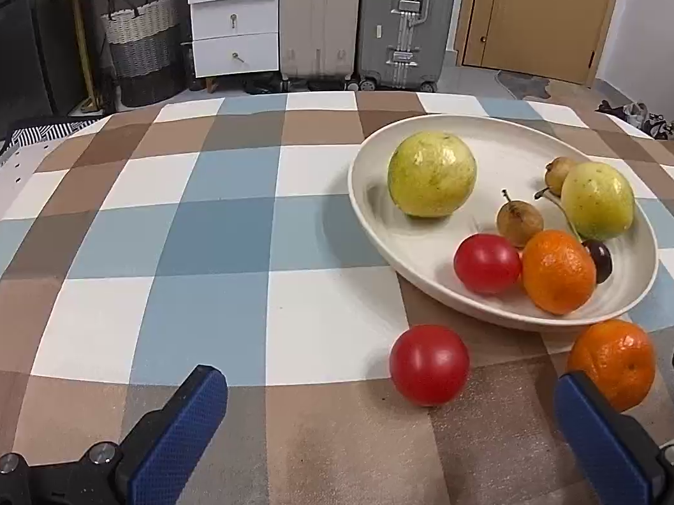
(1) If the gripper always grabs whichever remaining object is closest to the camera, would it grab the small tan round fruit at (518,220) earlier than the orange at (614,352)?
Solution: no
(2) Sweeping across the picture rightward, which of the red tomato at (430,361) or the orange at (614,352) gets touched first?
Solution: the red tomato
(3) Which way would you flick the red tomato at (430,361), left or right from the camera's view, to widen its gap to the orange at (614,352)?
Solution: left
